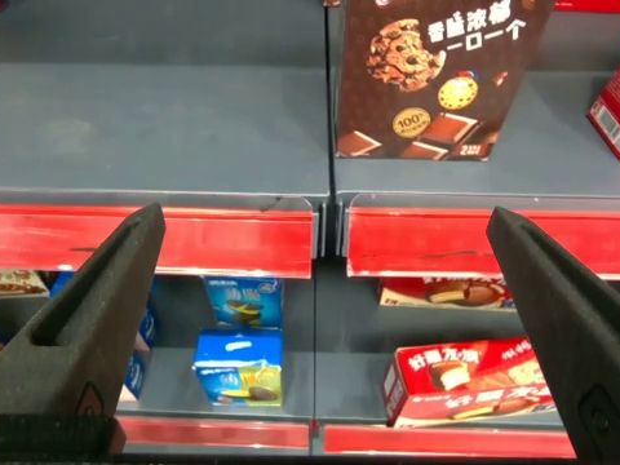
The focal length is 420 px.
How far from the camera would you say the surface at [216, 256] is in cm? Roughly is fine. 23 cm
Quick one: depth of the surface at [75, 346] in cm? Roughly is fine. 7 cm
Please verify whether the lens is less than 30 cm from the surface at [541, 421]. No
the surface at [364, 109] vs the surface at [478, 38], which is further away The surface at [364, 109]
Tell me how much more distant the surface at [363, 324] is than the surface at [242, 268]. I need it in cm. Roughly is fine. 36 cm
